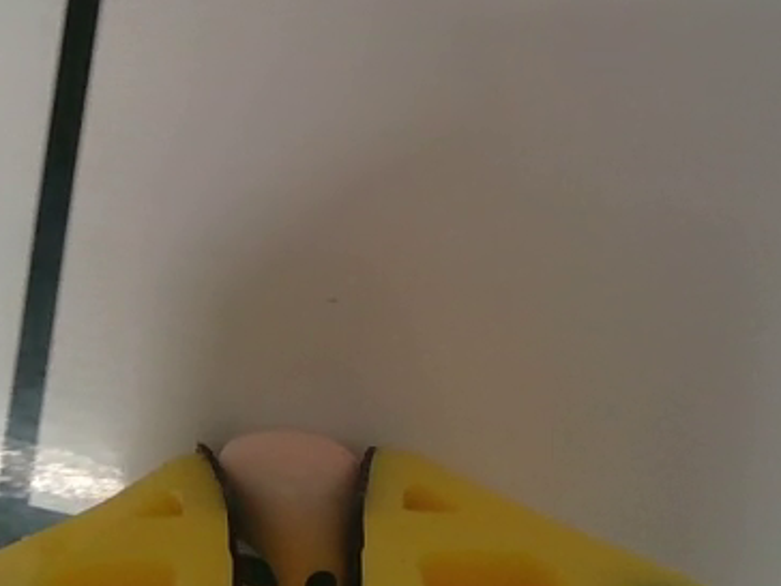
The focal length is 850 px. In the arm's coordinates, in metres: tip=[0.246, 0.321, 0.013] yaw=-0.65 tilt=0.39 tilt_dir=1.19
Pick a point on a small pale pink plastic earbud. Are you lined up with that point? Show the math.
Small pale pink plastic earbud: at (282, 511)
Spot straight below the gripper: (297, 510)
Offset right in the image ~ -0.001 m
Offset up in the image ~ 0.000 m
Image right, in the arm's axes = (cos(yaw), sin(yaw)) = (cos(-0.65), sin(-0.65)) = (0.796, -0.605)
Image up, in the arm's axes = (-sin(yaw), cos(yaw)) = (0.605, 0.796)
Move = offset right * image right + offset up * image up = -0.001 * (0.796, -0.605) + 0.000 * (0.605, 0.796) = (-0.001, 0.001) m
New position = tip + move = (0.246, 0.321) + (-0.001, 0.001) = (0.245, 0.322) m
Length of the move = sqrt((-0.001)**2 + 0.001**2) = 0.001 m
Lined up (within 0.02 m)? 0.001 < 0.02, so yes
